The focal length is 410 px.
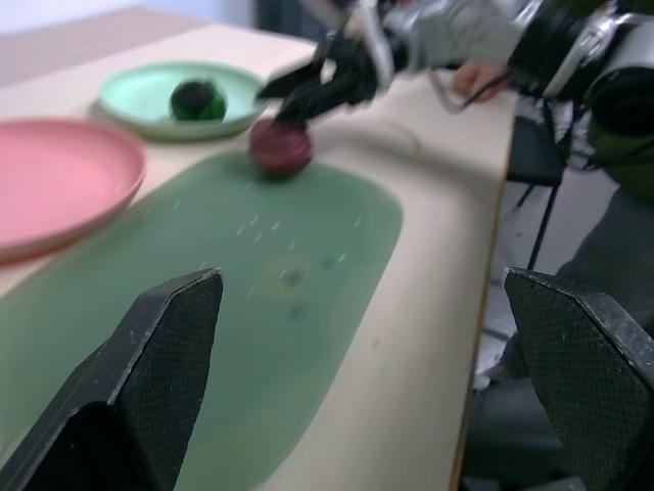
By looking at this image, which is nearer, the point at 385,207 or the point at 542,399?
the point at 542,399

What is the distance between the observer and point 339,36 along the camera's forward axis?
1.169 feet

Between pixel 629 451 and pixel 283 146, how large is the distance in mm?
320

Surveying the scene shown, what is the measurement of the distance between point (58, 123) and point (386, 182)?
0.316m

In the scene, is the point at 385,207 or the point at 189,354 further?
the point at 385,207

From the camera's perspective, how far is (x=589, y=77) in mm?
323

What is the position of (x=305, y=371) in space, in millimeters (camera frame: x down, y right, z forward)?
(70, -12, 230)

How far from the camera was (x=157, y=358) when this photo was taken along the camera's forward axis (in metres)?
0.066

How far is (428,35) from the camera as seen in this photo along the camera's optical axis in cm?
36.0

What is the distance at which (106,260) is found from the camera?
0.912 feet

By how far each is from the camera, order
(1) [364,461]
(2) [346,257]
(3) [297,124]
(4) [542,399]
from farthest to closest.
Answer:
1. (3) [297,124]
2. (2) [346,257]
3. (1) [364,461]
4. (4) [542,399]

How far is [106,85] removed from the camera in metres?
0.464

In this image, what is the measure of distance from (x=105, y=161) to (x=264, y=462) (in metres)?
0.305

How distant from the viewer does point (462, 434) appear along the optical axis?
0.216 meters

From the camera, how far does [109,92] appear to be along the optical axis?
461 mm

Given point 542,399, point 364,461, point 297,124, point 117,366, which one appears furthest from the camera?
point 297,124

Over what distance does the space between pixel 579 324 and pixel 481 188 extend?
1.196 feet

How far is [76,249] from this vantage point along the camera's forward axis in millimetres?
284

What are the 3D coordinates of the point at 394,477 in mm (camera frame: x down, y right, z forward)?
(111, 33, 194)

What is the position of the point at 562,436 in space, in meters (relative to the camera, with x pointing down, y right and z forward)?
(0.037, 0.046, 0.078)

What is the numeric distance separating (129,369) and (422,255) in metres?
0.283

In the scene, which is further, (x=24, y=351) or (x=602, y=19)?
(x=602, y=19)

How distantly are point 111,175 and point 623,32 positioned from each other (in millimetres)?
436
